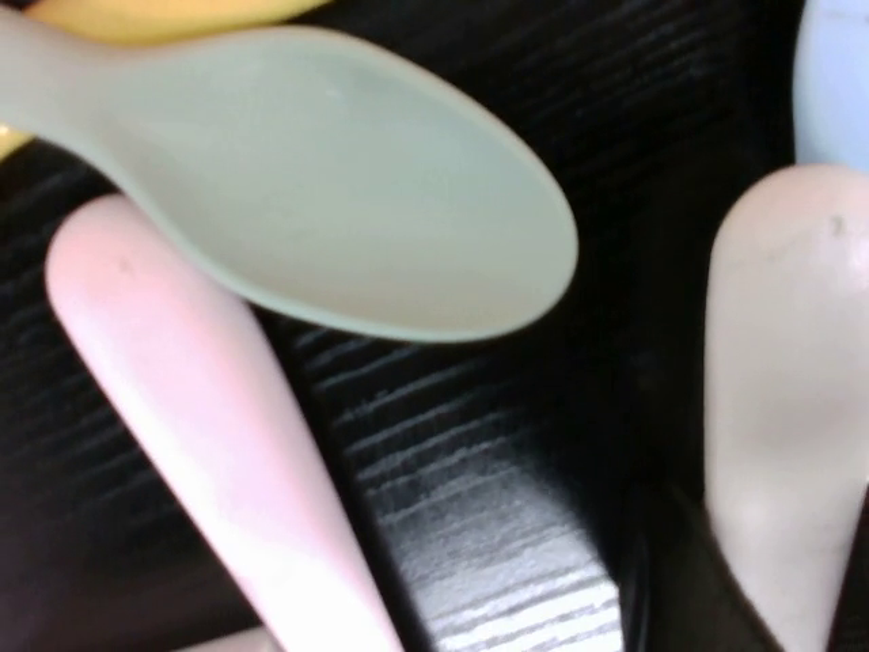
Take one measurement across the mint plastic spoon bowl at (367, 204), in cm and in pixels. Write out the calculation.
Actual size ≈ 3.3 cm
Edges: (244, 297), (317, 28)
Size in the image = √((317 - 244)² + (297 - 28)²) = 279 px
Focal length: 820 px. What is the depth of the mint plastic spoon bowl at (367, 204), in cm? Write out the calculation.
Distance = focal length × actual size / size in the image = 820 × 3.3 / 279 = 9.7 cm
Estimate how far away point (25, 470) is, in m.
0.117
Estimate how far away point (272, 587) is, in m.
0.112
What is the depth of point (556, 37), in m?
0.098
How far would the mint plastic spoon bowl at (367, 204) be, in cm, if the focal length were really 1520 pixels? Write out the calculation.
Distance = focal length × actual size / size in the image = 1520 × 3.3 / 279 = 18.0 cm
